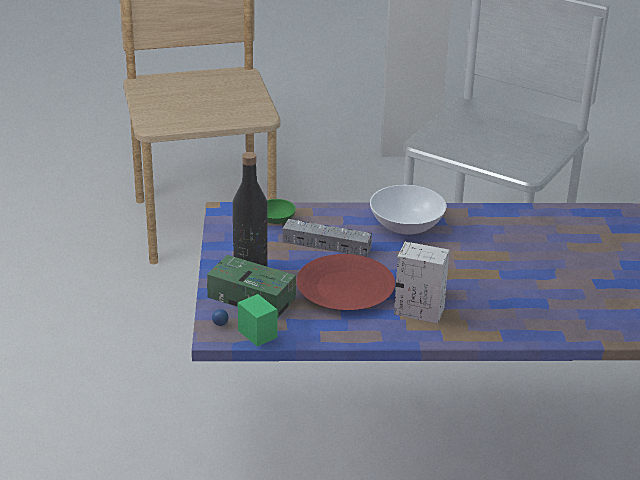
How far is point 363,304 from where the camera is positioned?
2696 millimetres

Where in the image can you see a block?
(257, 320)

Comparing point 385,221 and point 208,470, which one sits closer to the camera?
point 385,221

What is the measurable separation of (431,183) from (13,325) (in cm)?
154.9

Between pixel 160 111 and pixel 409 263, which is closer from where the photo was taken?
pixel 409 263

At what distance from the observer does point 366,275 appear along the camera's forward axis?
2.801m

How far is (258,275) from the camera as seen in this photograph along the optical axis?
269.2cm

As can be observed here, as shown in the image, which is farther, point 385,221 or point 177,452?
point 177,452

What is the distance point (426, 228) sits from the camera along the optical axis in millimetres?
2919

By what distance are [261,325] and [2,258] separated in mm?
1629

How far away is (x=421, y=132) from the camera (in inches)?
146.08

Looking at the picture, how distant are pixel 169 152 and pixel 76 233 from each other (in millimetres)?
609

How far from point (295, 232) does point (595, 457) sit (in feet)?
3.301

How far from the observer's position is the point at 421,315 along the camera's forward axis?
2664mm

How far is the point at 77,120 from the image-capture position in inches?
186.19

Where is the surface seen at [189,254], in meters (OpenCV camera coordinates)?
(-0.415, 0.046, 3.967)

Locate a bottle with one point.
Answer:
(250, 216)

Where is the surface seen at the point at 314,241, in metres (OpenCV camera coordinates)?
(-0.013, 0.003, 2.893)

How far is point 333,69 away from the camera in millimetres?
5158
